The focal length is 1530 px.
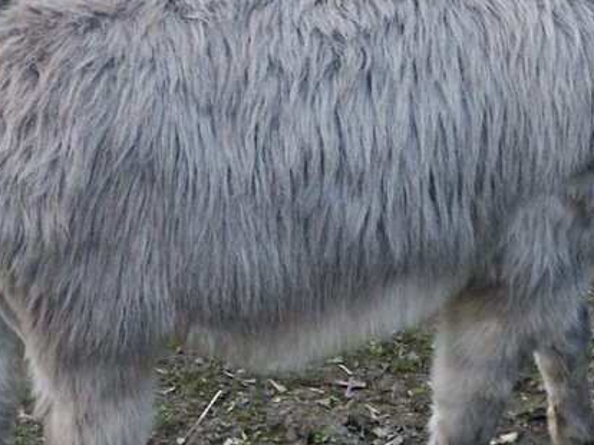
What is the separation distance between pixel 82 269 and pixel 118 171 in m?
0.25

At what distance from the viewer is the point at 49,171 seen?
362 centimetres

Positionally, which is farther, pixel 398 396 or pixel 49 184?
pixel 398 396

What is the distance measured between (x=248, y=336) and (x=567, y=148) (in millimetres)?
951

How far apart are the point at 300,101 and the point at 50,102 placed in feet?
1.97

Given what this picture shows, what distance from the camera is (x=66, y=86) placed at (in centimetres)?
368

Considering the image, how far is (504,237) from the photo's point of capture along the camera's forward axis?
3983 millimetres

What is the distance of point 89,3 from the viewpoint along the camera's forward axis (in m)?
3.79

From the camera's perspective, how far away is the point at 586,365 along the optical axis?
463cm

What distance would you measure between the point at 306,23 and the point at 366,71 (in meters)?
0.19

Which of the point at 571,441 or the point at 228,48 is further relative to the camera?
the point at 571,441

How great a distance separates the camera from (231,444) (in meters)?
4.97

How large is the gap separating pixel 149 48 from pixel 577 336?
1.61 metres

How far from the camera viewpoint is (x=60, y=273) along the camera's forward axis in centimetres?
363

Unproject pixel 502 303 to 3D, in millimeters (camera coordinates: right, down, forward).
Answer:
(550, 216, 4064)

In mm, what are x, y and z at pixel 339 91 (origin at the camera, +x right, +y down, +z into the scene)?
(105, -324, 3793)

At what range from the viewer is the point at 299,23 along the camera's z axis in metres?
3.81

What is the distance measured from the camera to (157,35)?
3749mm

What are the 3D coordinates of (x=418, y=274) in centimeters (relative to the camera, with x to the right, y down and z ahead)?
(31, 14, 395)

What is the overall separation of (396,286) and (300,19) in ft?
2.38

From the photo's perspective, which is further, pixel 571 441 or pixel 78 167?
pixel 571 441
